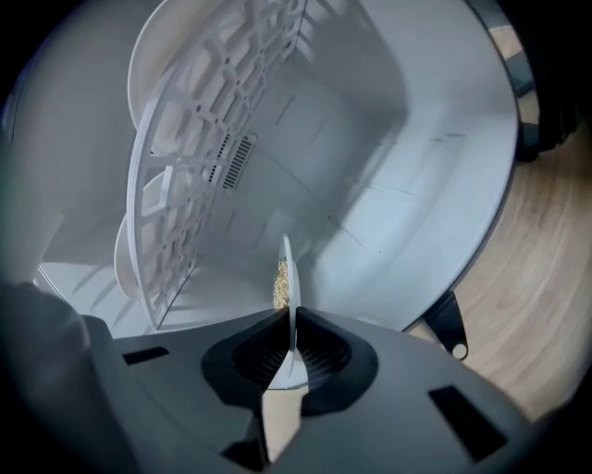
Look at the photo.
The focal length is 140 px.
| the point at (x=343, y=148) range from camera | 20 centimeters |
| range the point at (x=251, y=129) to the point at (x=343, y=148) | 15 centimeters |
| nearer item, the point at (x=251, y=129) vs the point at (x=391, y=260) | the point at (x=391, y=260) |
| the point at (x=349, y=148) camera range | 20 centimeters |
